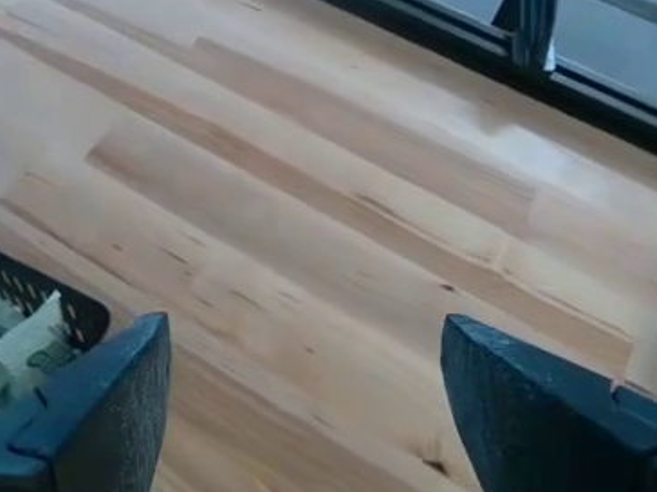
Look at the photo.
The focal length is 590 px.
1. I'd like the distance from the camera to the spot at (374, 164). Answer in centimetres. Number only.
34.4
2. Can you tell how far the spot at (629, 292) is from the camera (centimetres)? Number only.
33.0
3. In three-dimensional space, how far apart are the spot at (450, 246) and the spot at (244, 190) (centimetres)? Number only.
11.7
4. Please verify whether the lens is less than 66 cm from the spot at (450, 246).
yes
